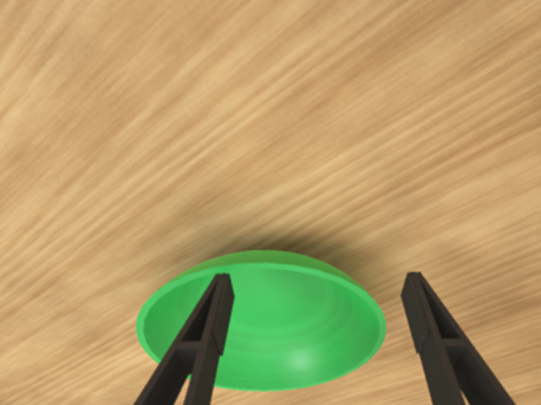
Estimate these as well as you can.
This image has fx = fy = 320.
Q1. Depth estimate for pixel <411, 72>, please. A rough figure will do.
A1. 4 in

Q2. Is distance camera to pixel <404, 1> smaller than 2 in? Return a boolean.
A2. false

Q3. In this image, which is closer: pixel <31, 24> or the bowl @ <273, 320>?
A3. pixel <31, 24>

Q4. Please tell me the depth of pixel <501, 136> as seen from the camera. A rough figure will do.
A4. 4 in

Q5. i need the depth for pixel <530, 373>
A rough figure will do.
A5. 9 in

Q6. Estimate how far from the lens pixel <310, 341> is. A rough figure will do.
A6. 7 in

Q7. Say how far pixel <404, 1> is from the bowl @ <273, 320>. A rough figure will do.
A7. 6 in

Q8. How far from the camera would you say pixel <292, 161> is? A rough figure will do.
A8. 5 in

